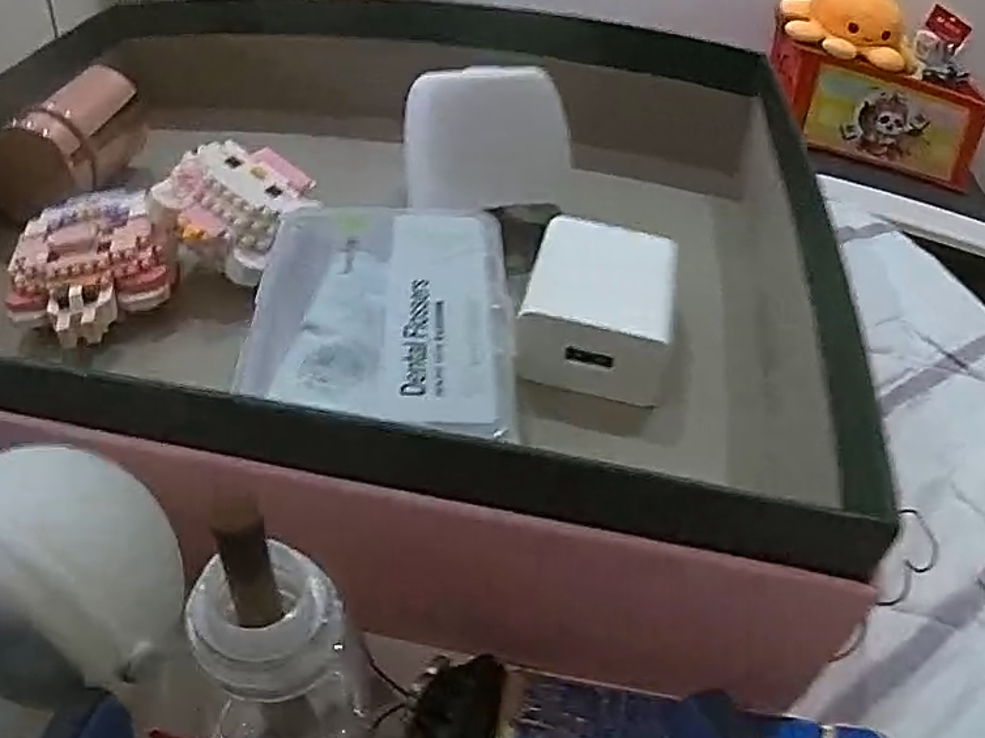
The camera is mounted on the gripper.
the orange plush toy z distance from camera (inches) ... 33
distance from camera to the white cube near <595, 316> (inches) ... 8
